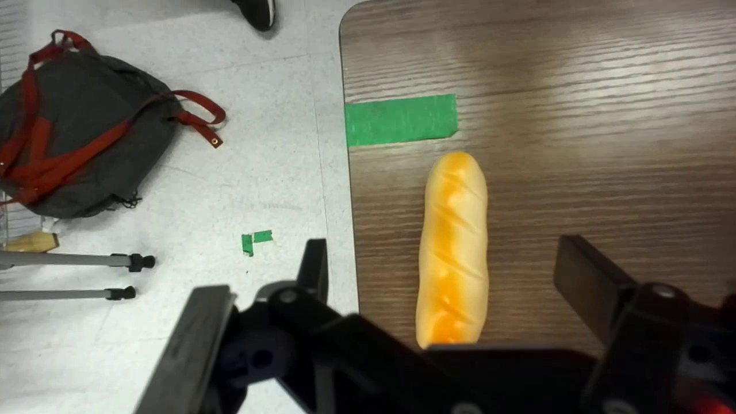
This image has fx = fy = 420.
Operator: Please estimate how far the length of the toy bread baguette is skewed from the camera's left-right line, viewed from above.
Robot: approx. 87 degrees
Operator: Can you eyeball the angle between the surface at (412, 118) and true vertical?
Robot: approx. 89 degrees
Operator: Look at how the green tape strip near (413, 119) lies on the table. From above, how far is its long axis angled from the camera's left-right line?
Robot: approx. 4 degrees
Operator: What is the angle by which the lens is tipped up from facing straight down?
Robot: approx. 7 degrees
